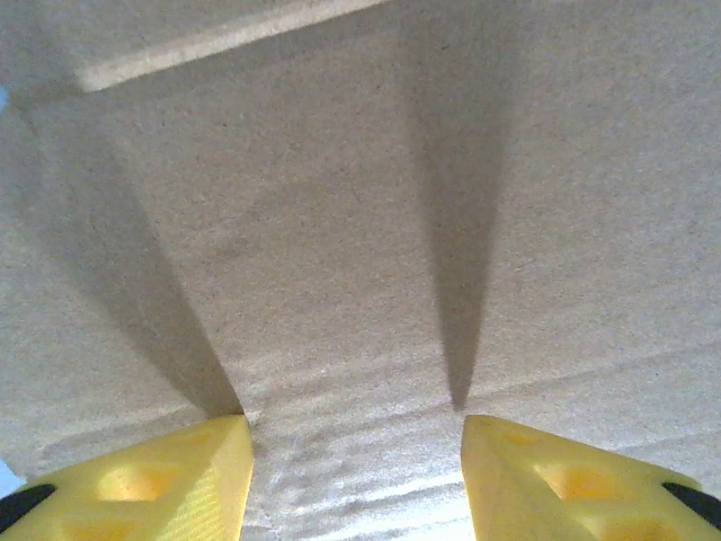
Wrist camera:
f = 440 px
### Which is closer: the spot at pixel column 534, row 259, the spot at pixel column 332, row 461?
spot at pixel column 534, row 259

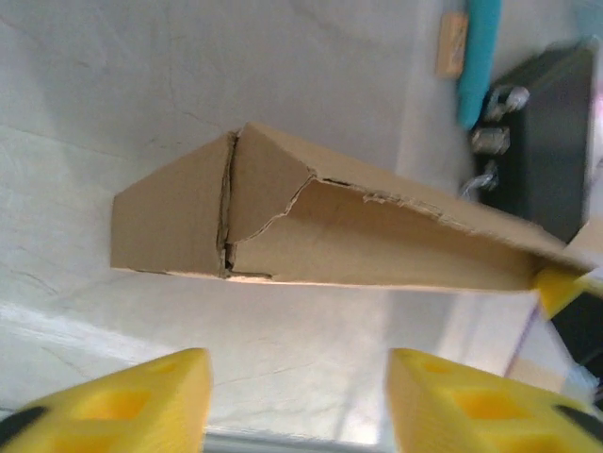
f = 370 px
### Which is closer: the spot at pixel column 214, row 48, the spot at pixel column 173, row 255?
spot at pixel column 173, row 255

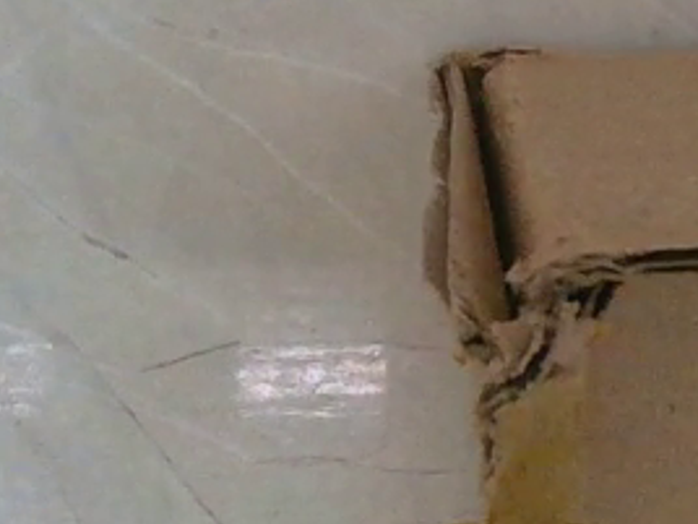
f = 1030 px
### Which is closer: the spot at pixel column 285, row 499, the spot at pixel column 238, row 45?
spot at pixel column 238, row 45

